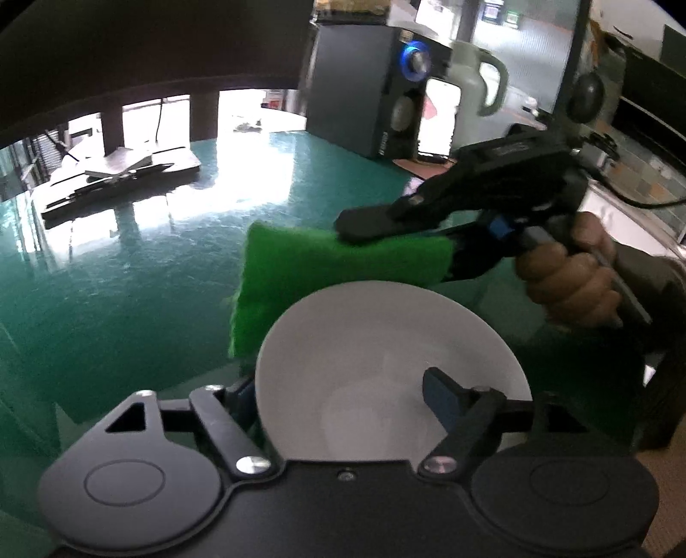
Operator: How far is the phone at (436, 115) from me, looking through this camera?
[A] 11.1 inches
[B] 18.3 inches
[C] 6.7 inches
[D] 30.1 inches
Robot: [B]
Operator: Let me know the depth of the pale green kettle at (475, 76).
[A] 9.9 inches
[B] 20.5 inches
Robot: [B]
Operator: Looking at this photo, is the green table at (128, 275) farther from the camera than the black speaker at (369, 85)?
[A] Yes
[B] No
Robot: [B]
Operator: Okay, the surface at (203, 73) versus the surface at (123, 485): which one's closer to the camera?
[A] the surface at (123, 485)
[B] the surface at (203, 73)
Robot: [A]
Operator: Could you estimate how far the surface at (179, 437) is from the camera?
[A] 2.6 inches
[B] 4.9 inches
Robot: [B]
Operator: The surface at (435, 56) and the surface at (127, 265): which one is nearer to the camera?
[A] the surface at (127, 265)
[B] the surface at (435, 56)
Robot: [A]
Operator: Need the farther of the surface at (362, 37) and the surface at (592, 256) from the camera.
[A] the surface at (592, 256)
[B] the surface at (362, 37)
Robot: [B]
